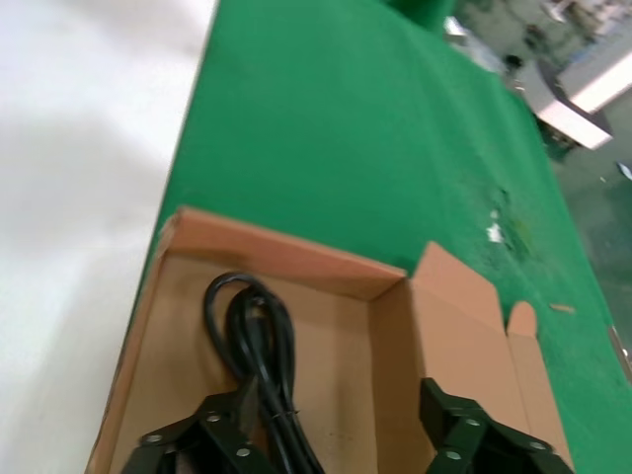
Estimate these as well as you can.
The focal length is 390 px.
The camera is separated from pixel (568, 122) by 2.639 meters.
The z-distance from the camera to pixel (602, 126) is 2.687 meters.
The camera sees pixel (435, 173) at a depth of 0.490 meters.
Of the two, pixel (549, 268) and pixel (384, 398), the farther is pixel (549, 268).
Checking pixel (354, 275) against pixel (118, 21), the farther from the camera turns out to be pixel (118, 21).
